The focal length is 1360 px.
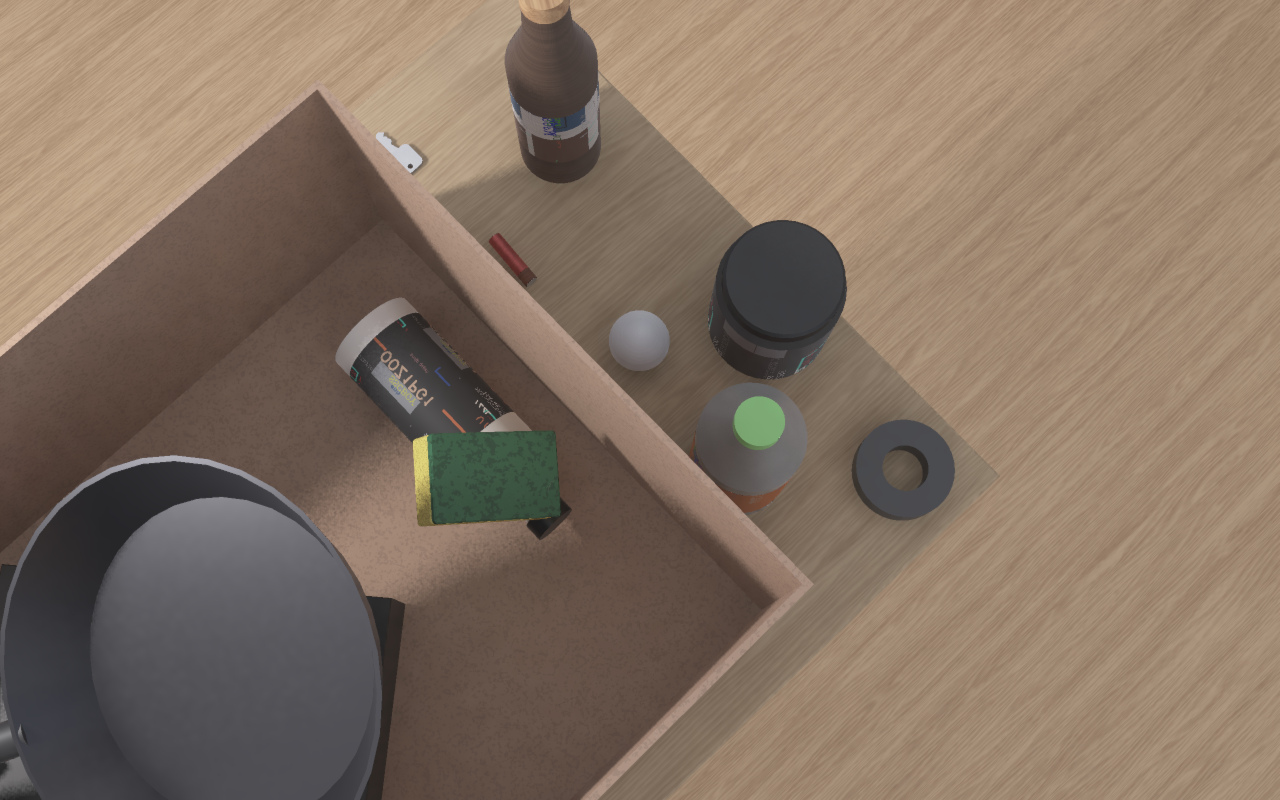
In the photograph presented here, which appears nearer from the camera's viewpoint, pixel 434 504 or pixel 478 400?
pixel 434 504

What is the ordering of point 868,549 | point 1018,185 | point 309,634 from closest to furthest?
point 309,634, point 868,549, point 1018,185

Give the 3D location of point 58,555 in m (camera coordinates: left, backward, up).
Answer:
(0.327, -0.765, -0.087)

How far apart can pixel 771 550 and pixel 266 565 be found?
279mm

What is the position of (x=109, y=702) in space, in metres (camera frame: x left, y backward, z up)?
(0.309, -0.791, -0.176)

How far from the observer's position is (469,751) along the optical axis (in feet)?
2.99

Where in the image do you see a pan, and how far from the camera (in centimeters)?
(188,645), 77.3 centimeters

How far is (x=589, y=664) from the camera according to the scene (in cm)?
92.5

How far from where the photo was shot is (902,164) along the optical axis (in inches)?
77.71

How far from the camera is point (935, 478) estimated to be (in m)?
0.94

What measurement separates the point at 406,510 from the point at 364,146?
0.27m

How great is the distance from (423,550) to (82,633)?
23.2 centimetres

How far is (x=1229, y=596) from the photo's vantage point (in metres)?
1.85

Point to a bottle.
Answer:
[750, 443]

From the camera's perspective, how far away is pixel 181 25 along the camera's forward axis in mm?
2006

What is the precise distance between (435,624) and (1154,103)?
1.51 metres

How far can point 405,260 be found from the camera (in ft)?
3.23

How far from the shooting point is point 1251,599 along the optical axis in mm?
1845

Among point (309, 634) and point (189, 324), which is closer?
point (309, 634)
